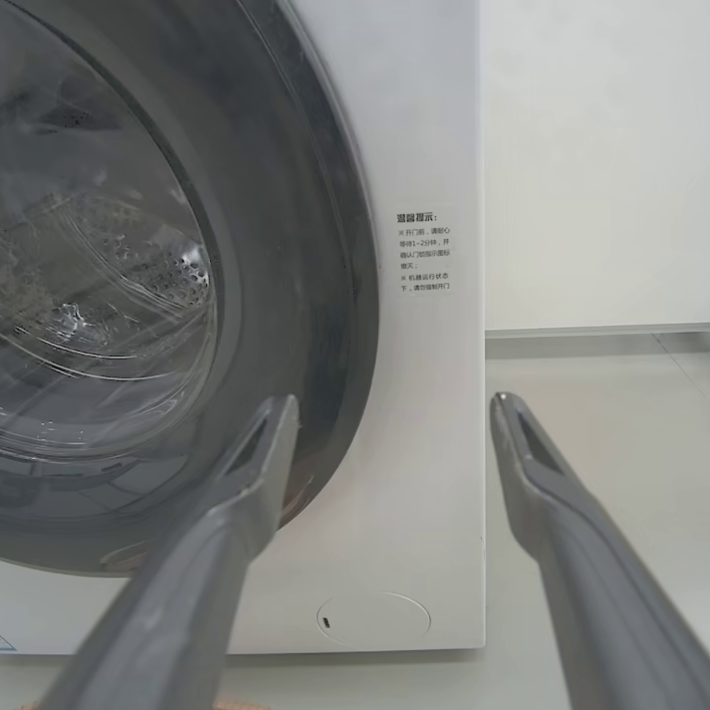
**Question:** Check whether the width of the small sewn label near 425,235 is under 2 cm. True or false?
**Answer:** false

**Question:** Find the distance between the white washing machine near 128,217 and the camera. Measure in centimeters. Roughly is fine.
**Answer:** Somewhere near 31 cm.

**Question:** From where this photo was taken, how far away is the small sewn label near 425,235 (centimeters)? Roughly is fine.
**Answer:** Its depth is about 28 cm.

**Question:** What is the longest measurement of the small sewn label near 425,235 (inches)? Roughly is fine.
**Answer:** around 2 in

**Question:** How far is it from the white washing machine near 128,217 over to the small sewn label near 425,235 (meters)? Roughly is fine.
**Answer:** That's roughly 0.20 m.

